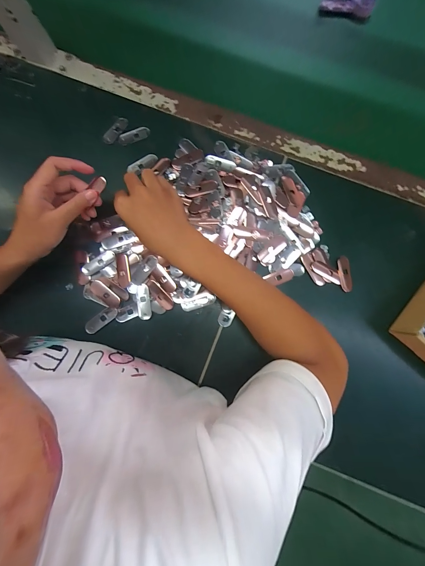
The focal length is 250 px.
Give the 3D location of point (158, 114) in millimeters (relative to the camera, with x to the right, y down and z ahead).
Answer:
(-88, -276, 383)

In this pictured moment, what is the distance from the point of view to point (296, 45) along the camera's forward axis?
43.5 cm

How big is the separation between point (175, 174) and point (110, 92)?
184 mm

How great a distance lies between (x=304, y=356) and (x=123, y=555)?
213 mm

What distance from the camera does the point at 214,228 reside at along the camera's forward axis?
35.8cm

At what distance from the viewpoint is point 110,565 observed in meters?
0.134

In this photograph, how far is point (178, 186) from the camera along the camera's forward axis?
36.5 cm

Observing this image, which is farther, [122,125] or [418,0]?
[418,0]

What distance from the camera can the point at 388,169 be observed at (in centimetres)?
37.9

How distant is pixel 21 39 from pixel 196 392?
0.568 metres

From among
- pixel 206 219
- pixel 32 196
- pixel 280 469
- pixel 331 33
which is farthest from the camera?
pixel 331 33

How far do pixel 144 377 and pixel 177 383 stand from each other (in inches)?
2.26

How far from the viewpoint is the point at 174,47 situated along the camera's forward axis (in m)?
0.409

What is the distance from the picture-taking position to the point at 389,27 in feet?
1.455

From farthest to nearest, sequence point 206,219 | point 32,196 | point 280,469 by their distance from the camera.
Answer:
point 206,219
point 32,196
point 280,469

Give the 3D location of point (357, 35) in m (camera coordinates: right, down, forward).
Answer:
(0.280, -0.485, 0.449)

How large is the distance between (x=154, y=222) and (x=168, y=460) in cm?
22.6

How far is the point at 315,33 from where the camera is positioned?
425 mm

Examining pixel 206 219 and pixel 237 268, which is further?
pixel 206 219

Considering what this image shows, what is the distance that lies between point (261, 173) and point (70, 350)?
13.87 inches

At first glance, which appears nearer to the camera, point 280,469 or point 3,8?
point 280,469

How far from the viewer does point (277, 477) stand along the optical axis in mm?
181

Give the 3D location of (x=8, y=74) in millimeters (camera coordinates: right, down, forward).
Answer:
(-337, -347, 382)
